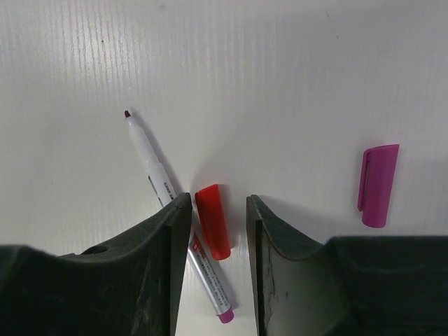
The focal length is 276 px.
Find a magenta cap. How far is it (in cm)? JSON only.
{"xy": [378, 185], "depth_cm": 13.2}
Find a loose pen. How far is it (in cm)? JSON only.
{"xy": [157, 178], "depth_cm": 15.4}
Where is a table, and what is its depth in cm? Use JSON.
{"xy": [315, 70], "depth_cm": 13.5}
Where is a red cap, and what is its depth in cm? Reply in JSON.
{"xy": [213, 231], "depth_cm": 14.9}
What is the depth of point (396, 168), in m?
0.14
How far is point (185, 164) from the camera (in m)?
0.15
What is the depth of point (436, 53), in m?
0.13
